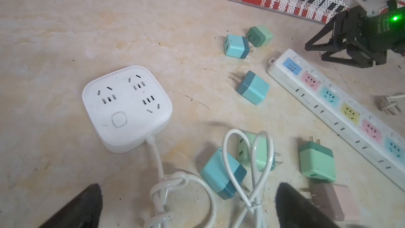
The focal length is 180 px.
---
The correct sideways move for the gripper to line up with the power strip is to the right.
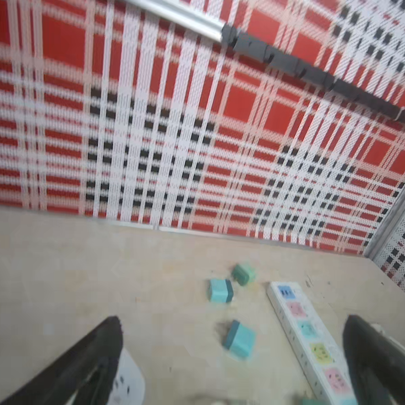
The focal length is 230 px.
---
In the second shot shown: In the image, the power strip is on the right.
